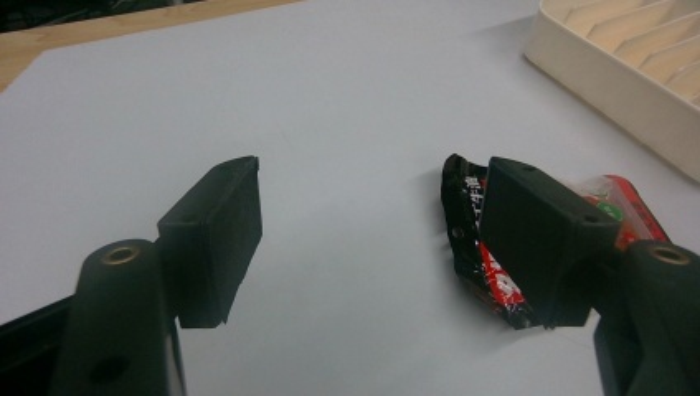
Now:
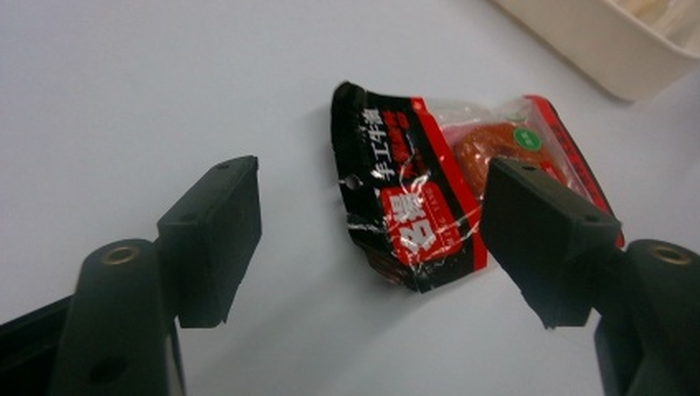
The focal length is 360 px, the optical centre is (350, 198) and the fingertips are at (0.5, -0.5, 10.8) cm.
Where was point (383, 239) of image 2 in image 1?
[482, 280]
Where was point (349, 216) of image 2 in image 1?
[454, 260]
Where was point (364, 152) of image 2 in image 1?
[466, 210]
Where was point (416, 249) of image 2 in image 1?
[510, 292]
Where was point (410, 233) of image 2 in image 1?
[504, 278]
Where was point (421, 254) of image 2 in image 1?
[515, 297]
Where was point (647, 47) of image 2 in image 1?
out of view
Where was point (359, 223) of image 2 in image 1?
[462, 266]
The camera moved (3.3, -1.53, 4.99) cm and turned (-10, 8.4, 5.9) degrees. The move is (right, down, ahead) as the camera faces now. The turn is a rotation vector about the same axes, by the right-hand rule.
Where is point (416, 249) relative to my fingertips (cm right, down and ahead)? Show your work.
Same point in image 1: (510, 292)
Lens distortion: small
With the camera's turn undone = (510, 292) rotated by (10, -8.4, -5.9) degrees = (452, 211)
Parallax in y = 211 - 249 = -38 px
Pixels from centre = 211 - 198 = 13 px
Depth = (focal length * move down - pixels from centre * move ahead) / parallax = (360 * (-1.53) - 13 * 4.99) / (-38) = (-550.8 - 64.87) / (-38) = -615.67 / (-38) = 16.2 cm
Right of the camera = (x - centre x) * depth / focal length = (416 - 350) * 16.2 / 360 = 3.0 cm
Down from the camera = (y - centre y) * depth / focal length = (249 - 198) * 16.2 / 360 = 2.3 cm
Offset = (right, down, depth) - fingertips = (3.0, 2.3, 16.2) - (0.5, -0.5, 10.8) = (2.5, 2.8, 5.4) cm
If I closed now, would that point be between the fingertips? no
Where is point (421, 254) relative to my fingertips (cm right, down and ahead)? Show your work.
Same point in image 1: (515, 297)
Lens distortion: small
With the camera's turn undone = (515, 297) rotated by (10, -8.4, -5.9) degrees = (457, 215)
Parallax in y = 215 - 254 = -39 px
Pixels from centre = 215 - 198 = 17 px
Depth = (focal length * move down - pixels from centre * move ahead) / parallax = (360 * (-1.53) - 17 * 4.99) / (-39) = (-550.8 - 84.83) / (-39) = -635.63 / (-39) = 16.3 cm
Right of the camera = (x - centre x) * depth / focal length = (421 - 350) * 16.3 / 360 = 3.2 cm
Down from the camera = (y - centre y) * depth / focal length = (254 - 198) * 16.3 / 360 = 2.5 cm
Offset = (right, down, depth) - fingertips = (3.2, 2.5, 16.3) - (0.5, -0.5, 10.8) = (2.7, 3.0, 5.5) cm
If I closed now, would that point be between the fingertips? no
